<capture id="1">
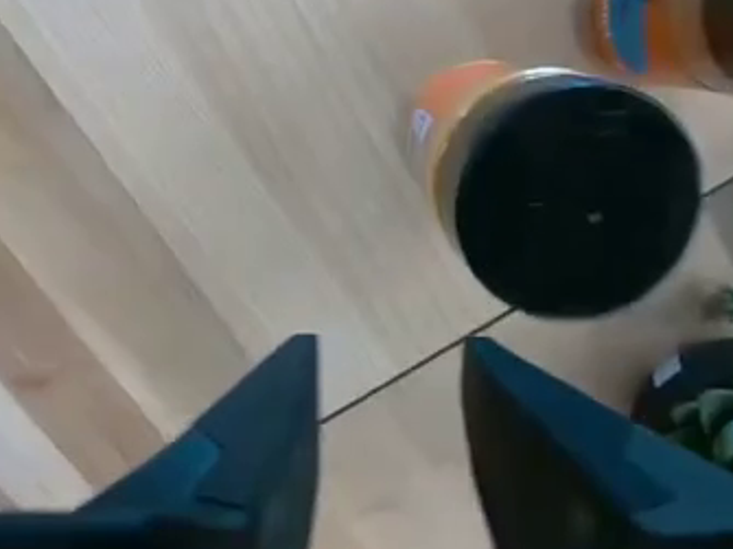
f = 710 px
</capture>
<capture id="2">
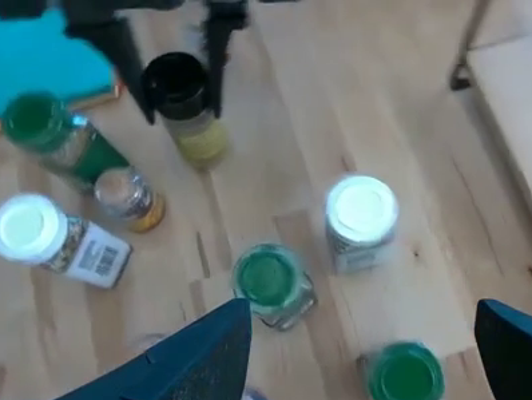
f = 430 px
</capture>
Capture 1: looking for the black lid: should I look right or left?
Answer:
right
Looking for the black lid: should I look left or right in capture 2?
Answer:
left
